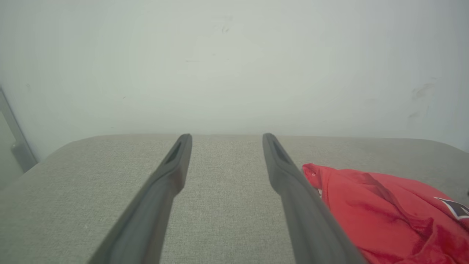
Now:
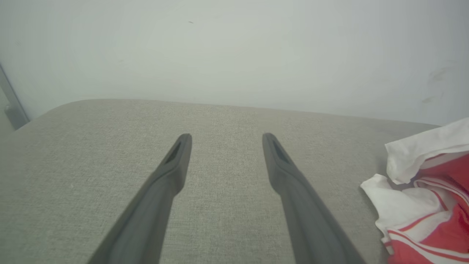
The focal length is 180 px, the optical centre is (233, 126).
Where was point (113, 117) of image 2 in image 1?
[119, 155]
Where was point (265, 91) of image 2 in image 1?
[260, 117]
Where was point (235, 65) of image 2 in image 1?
[230, 95]
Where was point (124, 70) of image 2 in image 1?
[127, 105]
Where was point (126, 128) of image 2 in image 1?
[132, 166]
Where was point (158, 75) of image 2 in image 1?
[159, 108]
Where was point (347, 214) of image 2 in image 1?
hidden
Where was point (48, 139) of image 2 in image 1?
[60, 180]
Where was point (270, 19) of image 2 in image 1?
[260, 53]
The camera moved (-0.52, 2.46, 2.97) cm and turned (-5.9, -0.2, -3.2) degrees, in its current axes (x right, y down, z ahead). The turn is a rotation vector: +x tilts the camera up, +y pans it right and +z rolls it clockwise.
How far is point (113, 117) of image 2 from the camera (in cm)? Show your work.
In image 1: (119, 155)
Lens distortion: small
Corrected for the turn = (119, 155) rotated by (5.9, 0.2, 3.2) degrees = (120, 130)
Shift in y = 130 - 117 = 13 px
Pixels from centre = 130 - 126 = 4 px
Depth = (focal length * move down - pixels from centre * move ahead) / shift = (180 * 2.46 - 4 * 2.97) / 13 = (442.8 - 11.88) / 13 = 430.92 / 13 = 33.1 cm
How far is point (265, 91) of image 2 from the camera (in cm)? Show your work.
In image 1: (260, 117)
Lens distortion: small
Corrected for the turn = (260, 117) rotated by (5.9, 0.2, 3.2) degrees = (262, 100)
Shift in y = 100 - 91 = 9 px, too small to triangulate
Estimated depth ~ 58.5 cm
